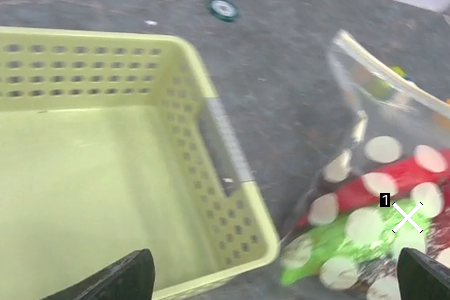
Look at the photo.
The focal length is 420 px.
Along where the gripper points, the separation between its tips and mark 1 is 12.5 cm.
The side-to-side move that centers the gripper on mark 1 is 10.3 cm right.
